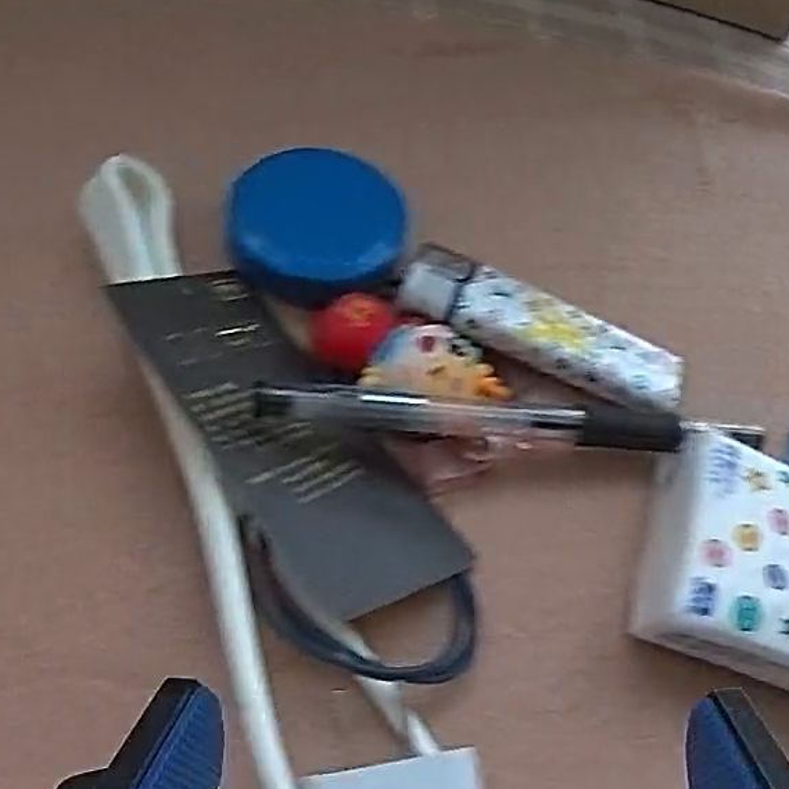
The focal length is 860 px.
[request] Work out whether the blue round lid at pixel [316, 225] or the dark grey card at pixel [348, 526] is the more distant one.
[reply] blue round lid
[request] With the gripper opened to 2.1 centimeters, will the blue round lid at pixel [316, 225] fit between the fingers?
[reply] nope
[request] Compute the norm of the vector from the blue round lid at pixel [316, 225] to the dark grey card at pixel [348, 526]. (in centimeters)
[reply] 8.5
